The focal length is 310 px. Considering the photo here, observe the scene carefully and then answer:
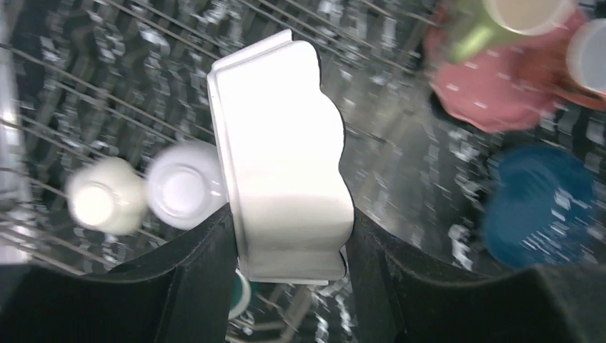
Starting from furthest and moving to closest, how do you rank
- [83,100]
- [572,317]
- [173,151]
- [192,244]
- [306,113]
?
[83,100] > [173,151] > [306,113] > [192,244] > [572,317]

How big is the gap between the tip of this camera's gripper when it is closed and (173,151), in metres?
0.25

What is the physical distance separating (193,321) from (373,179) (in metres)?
0.35

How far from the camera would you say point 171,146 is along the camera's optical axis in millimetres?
391

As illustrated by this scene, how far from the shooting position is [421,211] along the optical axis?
0.42 meters

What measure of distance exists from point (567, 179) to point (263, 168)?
1.462 ft

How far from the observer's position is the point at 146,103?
0.38 m

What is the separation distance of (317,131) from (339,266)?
2.40 inches

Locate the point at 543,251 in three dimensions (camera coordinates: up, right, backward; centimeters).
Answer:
(-10.4, 33.2, -41.1)

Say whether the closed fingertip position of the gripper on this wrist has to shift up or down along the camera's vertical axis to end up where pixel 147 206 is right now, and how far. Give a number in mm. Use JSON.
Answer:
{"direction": "down", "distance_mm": 23}

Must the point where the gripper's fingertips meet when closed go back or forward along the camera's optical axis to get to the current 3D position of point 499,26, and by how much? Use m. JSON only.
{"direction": "forward", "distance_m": 0.133}

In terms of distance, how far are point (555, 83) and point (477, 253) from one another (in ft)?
0.76

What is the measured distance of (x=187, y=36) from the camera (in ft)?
1.23

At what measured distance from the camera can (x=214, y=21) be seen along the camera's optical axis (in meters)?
0.37

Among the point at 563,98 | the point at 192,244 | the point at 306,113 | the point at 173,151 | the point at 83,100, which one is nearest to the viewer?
the point at 192,244

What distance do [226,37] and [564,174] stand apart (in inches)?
18.02

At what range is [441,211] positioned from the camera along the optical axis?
41.8cm

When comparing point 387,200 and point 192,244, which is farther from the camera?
point 387,200

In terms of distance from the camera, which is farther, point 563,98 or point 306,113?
point 563,98

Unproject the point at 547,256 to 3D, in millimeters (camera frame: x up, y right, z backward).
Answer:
(-110, 336, -411)

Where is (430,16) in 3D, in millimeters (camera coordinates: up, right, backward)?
(196, 164, -378)

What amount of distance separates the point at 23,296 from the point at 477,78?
1.499ft

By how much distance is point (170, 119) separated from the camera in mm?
387

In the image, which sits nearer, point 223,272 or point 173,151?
point 223,272

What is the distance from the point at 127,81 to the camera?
379 mm

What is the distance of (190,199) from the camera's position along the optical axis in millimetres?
338

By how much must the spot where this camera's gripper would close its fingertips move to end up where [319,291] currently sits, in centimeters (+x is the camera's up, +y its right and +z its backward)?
(-14.4, 3.2, -27.8)
